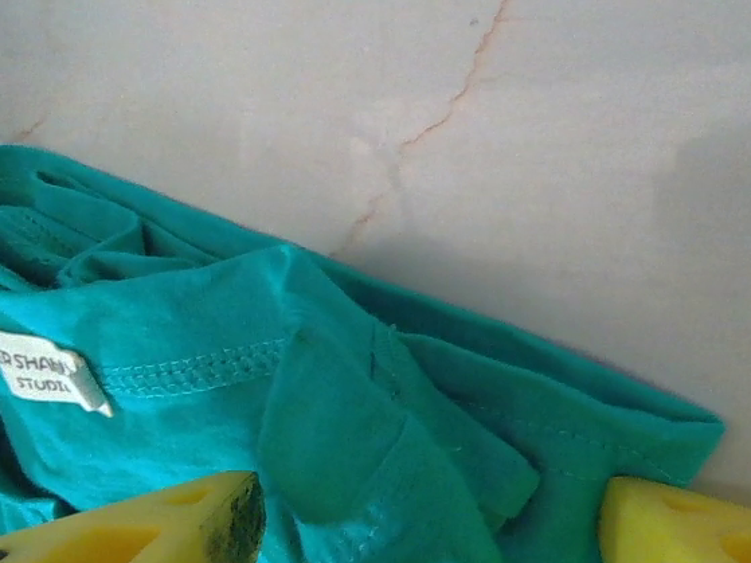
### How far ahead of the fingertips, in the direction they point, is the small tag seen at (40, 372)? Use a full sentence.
Measured along the approach axis, the fingertips are short of the small tag seen at (40, 372) by 22 mm.

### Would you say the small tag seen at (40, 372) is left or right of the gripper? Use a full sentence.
To line up with the small tag seen at (40, 372), the gripper must shift left.

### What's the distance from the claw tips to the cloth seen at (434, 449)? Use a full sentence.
The Euclidean distance from the gripper fingertips to the cloth seen at (434, 449) is 17 mm.

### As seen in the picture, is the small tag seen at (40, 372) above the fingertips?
Yes.

